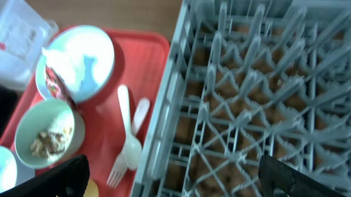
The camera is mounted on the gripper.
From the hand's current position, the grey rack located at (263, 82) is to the right.
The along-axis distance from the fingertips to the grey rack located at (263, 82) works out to 0.203 metres.
